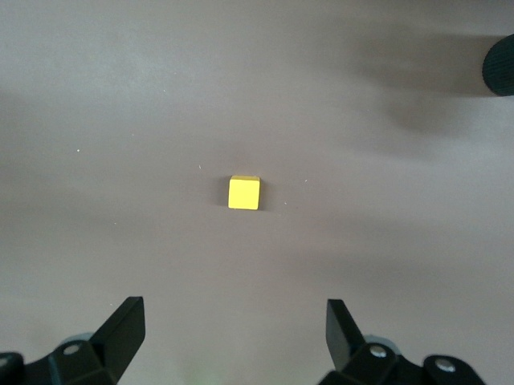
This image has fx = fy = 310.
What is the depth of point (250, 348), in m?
0.632
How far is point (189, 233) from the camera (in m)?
0.585
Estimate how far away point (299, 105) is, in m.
0.534
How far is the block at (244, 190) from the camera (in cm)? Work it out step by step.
Physical span ≈ 5.7 cm
Endpoints: (243, 209), (245, 176)
Span in pixels = √((245 − 243)² + (209 − 176)²) = 33 px
Depth = focal length × physical span / span in pixels = 310 × 5.7 / 33 = 53.5 cm
